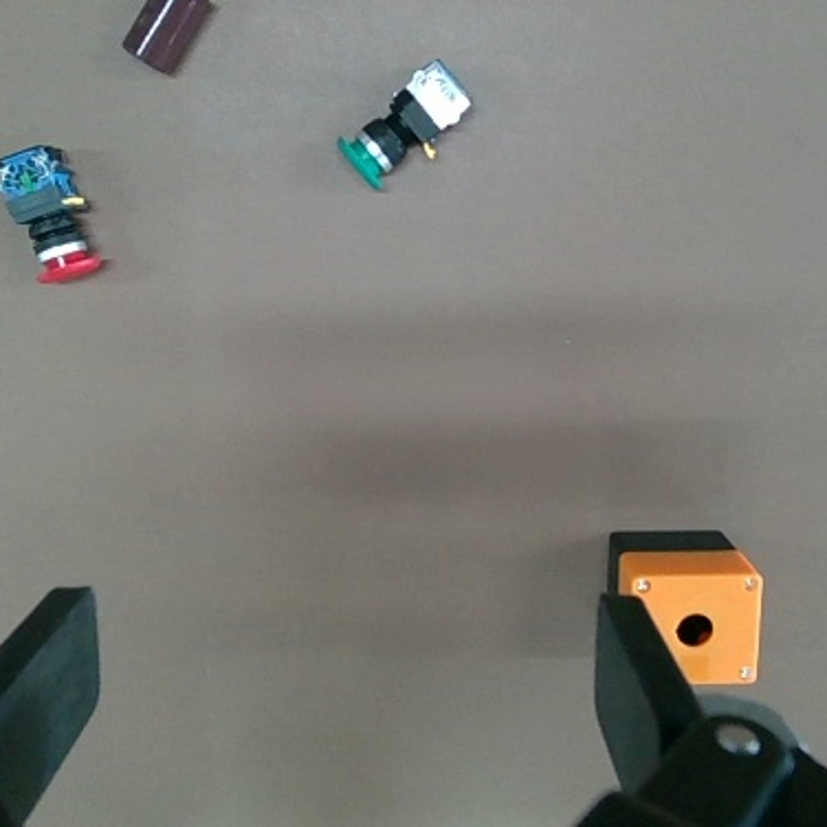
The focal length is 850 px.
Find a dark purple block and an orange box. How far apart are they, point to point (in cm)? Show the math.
Dark purple block: pixel (163, 34), depth ≈ 49.0 cm
Orange box: pixel (700, 590), depth ≈ 50.0 cm
Gap in the image plane ≈ 45.2 cm
Depth gap = 50.0 − 49.0 = 1.0 cm
Distance = √(gap in the image plane² + depth gap²) = √(45.2² + 1.0²) = 45.2 cm
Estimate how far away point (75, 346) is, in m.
0.54
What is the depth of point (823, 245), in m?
0.53
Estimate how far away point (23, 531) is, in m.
0.56
